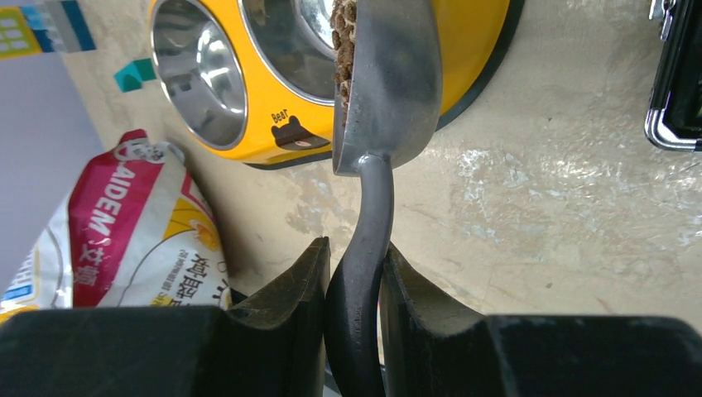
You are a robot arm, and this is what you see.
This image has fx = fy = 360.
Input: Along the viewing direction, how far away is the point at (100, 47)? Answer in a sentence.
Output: The depth of the point at (100, 47) is 515mm.
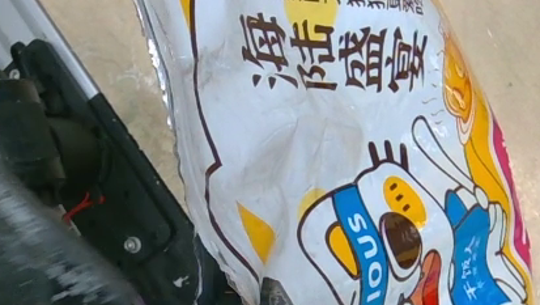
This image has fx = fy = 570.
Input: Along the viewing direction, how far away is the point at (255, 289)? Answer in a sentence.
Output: The depth of the point at (255, 289) is 125mm.
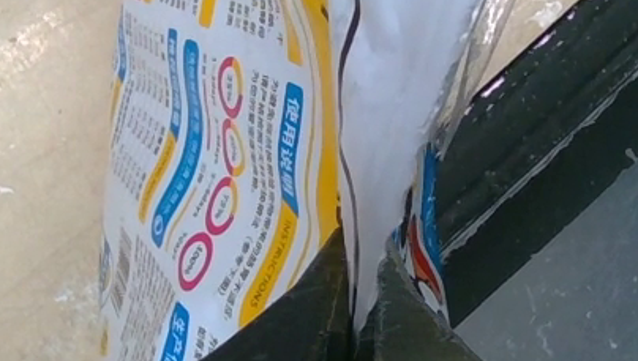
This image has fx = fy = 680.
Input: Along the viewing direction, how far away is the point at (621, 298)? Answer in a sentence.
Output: The depth of the point at (621, 298) is 467mm.
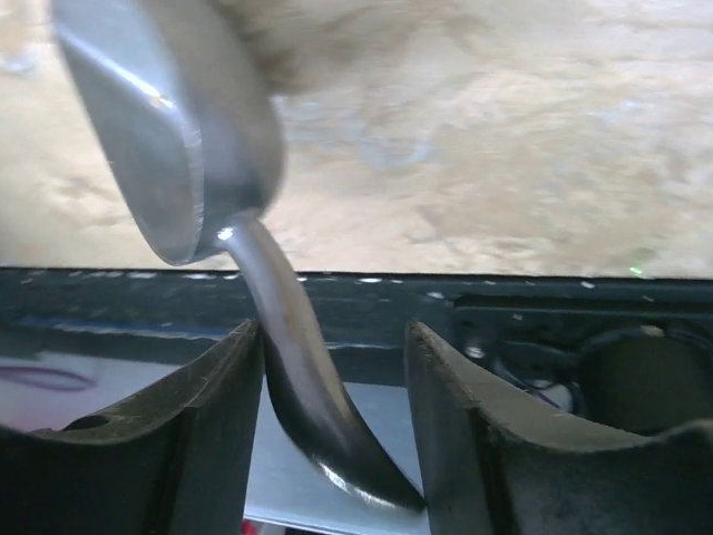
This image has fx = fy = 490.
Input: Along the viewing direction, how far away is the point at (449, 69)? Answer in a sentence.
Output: The depth of the point at (449, 69) is 184mm.
